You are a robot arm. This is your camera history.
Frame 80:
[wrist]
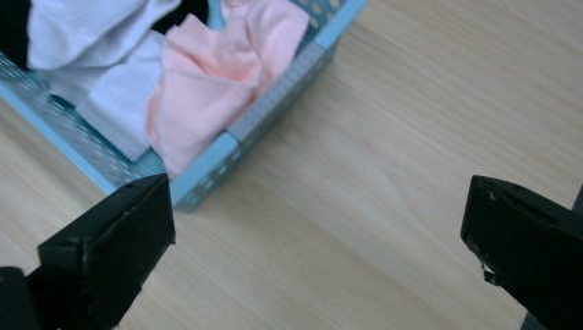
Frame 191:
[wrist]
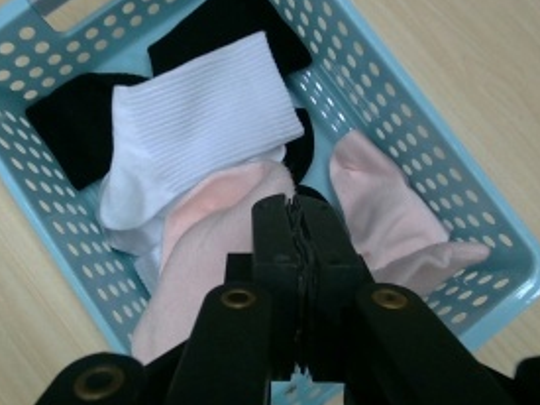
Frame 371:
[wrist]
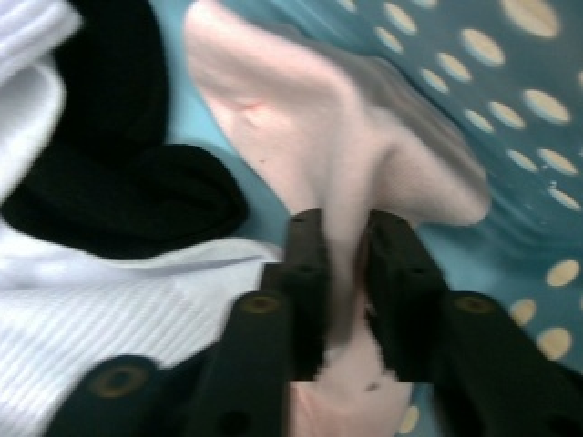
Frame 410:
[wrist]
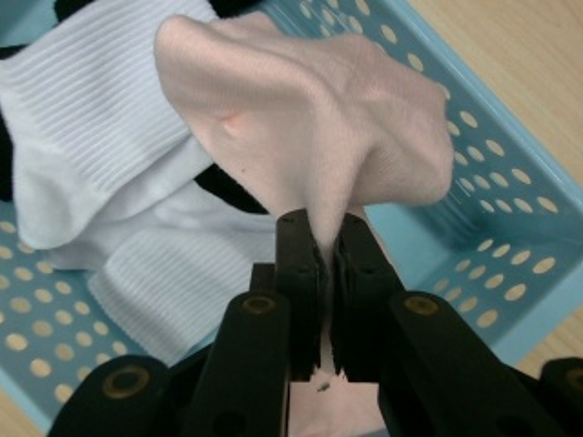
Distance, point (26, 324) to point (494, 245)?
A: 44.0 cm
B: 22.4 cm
B: 22.4 cm
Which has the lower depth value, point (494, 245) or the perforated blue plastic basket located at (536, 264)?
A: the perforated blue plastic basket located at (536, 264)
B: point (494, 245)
A: the perforated blue plastic basket located at (536, 264)
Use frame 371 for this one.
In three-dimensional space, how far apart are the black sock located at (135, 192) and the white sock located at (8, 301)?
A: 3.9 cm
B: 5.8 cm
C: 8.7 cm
B: 5.8 cm
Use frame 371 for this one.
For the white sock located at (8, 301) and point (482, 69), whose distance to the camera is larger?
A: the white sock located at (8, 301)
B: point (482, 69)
A: the white sock located at (8, 301)
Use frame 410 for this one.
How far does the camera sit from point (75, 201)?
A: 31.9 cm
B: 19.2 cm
B: 19.2 cm
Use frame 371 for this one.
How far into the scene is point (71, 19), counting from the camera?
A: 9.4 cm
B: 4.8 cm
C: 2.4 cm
A: 9.4 cm
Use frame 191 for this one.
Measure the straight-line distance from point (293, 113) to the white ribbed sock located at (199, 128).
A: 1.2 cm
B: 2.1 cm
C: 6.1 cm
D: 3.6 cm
C: 6.1 cm
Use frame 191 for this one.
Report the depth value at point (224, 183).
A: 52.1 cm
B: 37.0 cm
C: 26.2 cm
C: 26.2 cm
